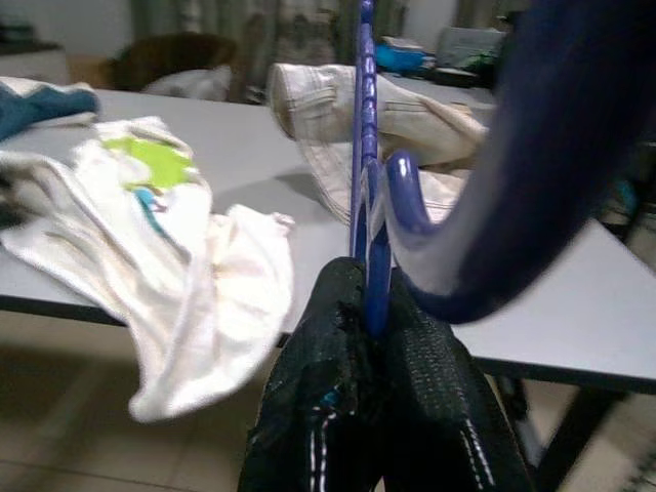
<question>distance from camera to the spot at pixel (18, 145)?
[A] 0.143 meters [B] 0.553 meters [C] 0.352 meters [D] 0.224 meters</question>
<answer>[B] 0.553 meters</answer>
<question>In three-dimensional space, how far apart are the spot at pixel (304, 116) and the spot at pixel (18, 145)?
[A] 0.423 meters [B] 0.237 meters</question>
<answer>[A] 0.423 meters</answer>
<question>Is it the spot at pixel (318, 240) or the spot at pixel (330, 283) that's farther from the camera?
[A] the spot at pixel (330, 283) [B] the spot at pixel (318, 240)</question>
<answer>[B] the spot at pixel (318, 240)</answer>
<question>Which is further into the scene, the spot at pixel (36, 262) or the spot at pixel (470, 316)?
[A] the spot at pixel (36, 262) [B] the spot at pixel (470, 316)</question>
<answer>[A] the spot at pixel (36, 262)</answer>
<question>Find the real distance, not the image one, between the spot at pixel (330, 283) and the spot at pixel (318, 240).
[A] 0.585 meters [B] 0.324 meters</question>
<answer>[B] 0.324 meters</answer>
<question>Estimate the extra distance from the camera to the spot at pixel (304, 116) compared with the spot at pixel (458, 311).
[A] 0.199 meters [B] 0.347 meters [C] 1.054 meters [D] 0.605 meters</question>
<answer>[B] 0.347 meters</answer>
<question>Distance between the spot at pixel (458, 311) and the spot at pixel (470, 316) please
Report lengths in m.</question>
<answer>0.002 meters</answer>
